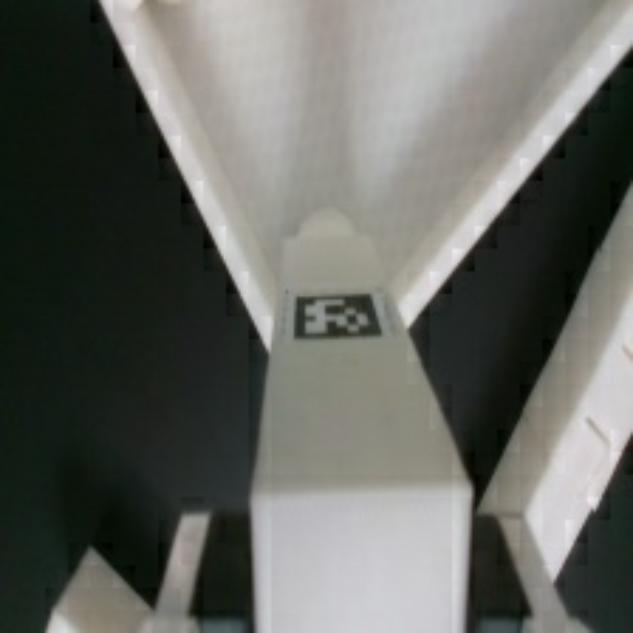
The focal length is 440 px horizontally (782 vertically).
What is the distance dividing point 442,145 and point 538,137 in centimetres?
3.7

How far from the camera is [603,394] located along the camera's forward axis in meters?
0.171

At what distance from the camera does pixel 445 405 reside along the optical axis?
20.5 cm

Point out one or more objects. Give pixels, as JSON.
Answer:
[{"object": "held leg", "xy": [354, 467]}]

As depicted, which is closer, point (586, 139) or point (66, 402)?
point (586, 139)

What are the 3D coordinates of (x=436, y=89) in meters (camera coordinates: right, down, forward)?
(0.047, -0.051, 0.184)

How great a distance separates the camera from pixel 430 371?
20.3 centimetres

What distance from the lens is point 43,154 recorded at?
200 mm

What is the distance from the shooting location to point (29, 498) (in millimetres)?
227

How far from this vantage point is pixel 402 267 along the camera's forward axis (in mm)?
195

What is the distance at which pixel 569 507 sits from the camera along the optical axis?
17.9 centimetres

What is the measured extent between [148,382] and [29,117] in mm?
84

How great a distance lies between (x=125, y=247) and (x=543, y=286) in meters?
0.186

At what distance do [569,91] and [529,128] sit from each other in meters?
0.015

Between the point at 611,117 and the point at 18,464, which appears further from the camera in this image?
the point at 18,464

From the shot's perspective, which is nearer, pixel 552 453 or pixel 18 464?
pixel 552 453

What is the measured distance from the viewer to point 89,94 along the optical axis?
0.195 metres

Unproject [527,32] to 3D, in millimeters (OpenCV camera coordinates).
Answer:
(82, -62, 178)
